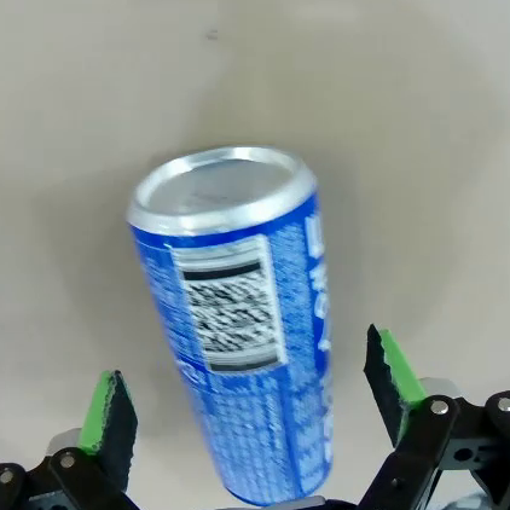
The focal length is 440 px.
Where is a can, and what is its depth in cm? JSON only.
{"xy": [224, 219], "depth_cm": 10.0}
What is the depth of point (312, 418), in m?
0.13
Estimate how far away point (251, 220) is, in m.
0.10
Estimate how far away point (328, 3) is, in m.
0.12
